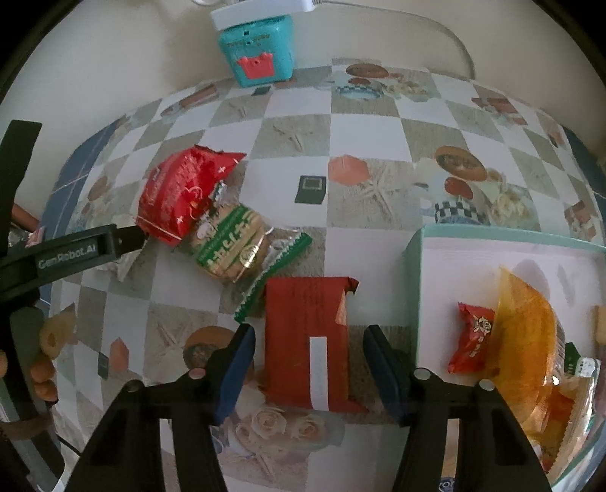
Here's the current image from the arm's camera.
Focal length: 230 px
the red bag at (182,193) farther than the small red candy pack at (472,337) by: 3.1 cm.
the surface at (131,360) camera range: 13.7 cm.
range to the flat red packet at (309,337): 10.5 cm.
estimated depth of the surface at (260,228): 13.1 cm.
camera range to the surface at (454,225): 10.6 cm.
camera-nearest of the surface at (166,165) and the surface at (377,329): The surface at (377,329).
depth of the surface at (287,395): 9.8 cm.
